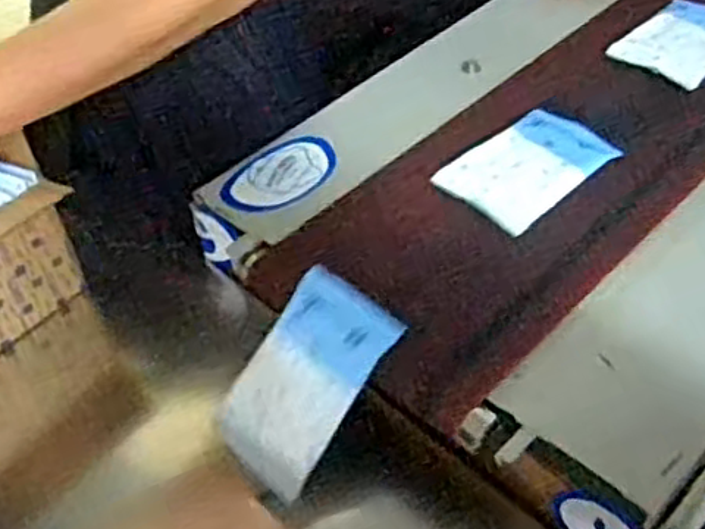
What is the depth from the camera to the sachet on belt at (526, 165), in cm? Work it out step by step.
Edges: (430, 181), (621, 152)
Real span across the line of sight ≈ 15.2 cm
Span in the image = √((621 - 430)² + (181 - 152)²) = 193 px
Focal length ≈ 900 px
Distance from the camera = focal length · real span / span in the image = 900 · 15.2 / 193 = 70.9 cm
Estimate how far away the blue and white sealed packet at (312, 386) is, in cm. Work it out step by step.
Edges: (360, 291), (246, 469)
Real span across the line of sight ≈ 14.2 cm
Span in the image = √((360 - 246)² + (469 - 291)²) = 211 px
Distance from the camera = focal length · real span / span in the image = 900 · 14.2 / 211 = 60.6 cm
